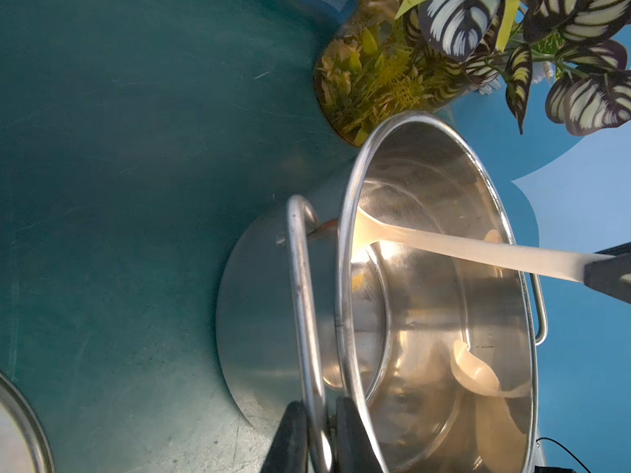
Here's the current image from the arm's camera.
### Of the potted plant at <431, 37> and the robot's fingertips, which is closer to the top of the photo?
The potted plant at <431, 37>.

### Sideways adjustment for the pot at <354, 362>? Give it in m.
Right by 0.011 meters.

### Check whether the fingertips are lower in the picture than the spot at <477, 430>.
No.

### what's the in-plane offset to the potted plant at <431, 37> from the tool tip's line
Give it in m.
Right by 0.079 meters; up by 0.120 meters.

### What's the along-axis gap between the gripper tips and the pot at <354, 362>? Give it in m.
0.009 meters.

